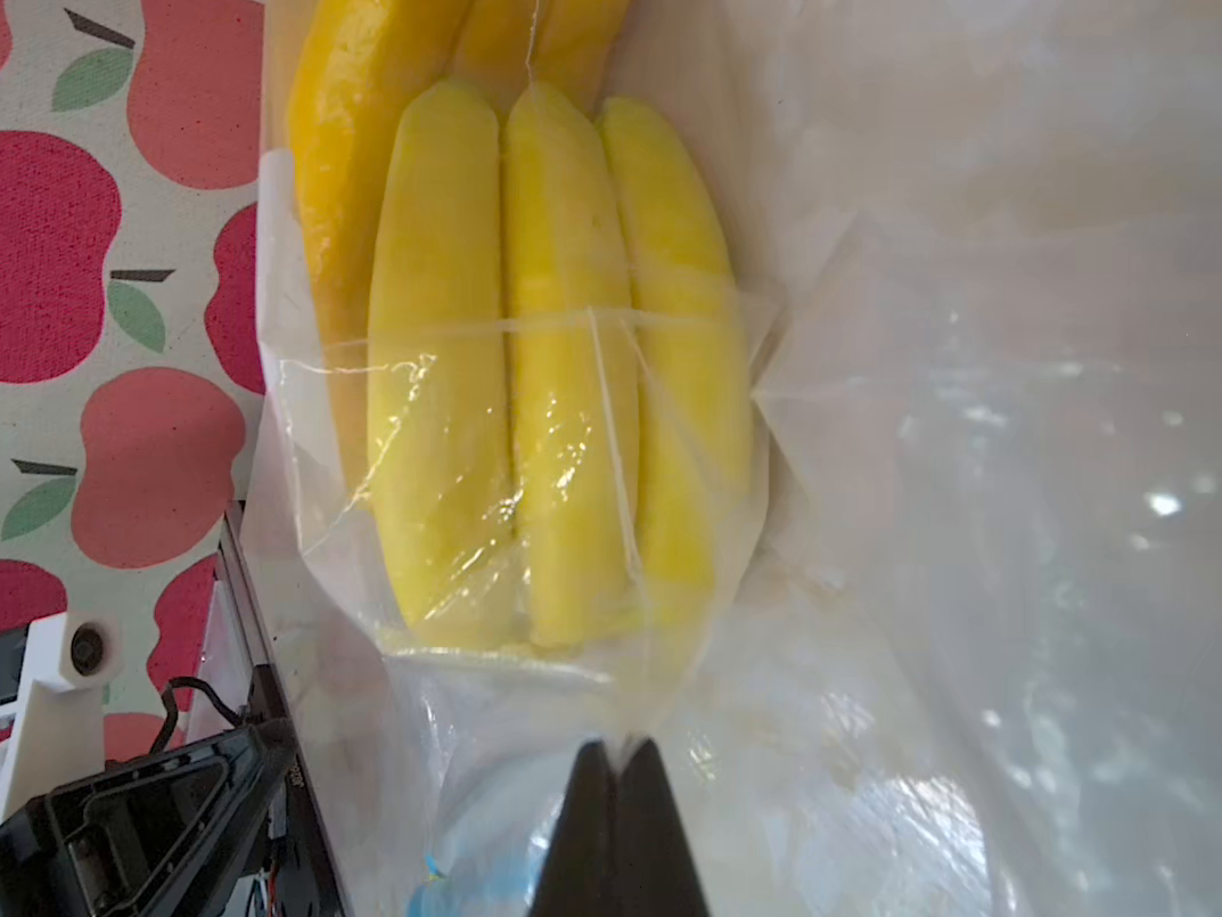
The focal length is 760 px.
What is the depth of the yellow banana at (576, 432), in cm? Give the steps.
Real size ≈ 13.5 cm
Opposite edges: (562, 94), (585, 641)
Size in pixels = √((585 − 562)² + (641 − 94)²) = 547 px
Depth = focal length × real size ÷ size in pixels = 760 × 13.5 ÷ 547 = 18.8 cm
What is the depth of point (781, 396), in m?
0.20
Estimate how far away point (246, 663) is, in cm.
62.0
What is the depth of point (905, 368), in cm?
17.4
